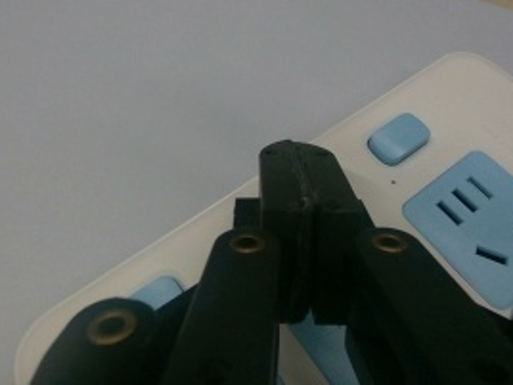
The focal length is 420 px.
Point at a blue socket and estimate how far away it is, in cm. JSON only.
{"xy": [490, 230], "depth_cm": 10.9}
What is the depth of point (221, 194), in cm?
14.8
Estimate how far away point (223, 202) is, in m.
0.106
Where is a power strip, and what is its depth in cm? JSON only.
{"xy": [466, 117], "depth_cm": 12.8}
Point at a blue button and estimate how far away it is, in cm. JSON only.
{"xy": [401, 138], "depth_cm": 12.2}
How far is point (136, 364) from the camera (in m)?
0.053
